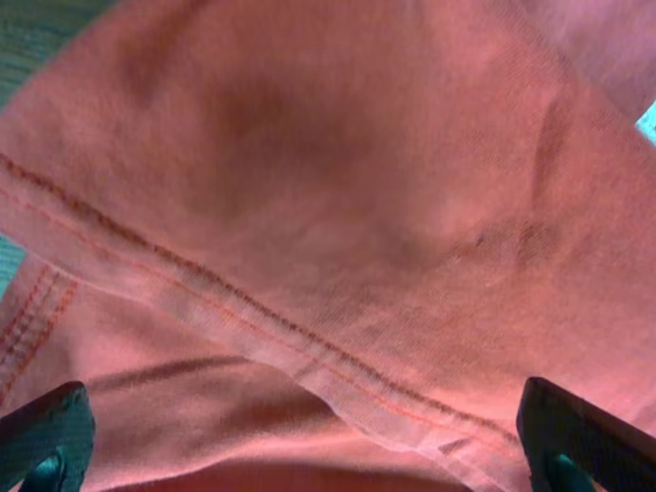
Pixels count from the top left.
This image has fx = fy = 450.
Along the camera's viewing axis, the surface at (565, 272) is 0.132m out.
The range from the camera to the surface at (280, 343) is 0.122m.
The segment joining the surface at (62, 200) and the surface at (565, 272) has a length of 0.136m.
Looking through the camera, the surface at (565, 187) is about 0.125m away.
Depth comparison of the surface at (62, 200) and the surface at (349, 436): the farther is the surface at (349, 436).
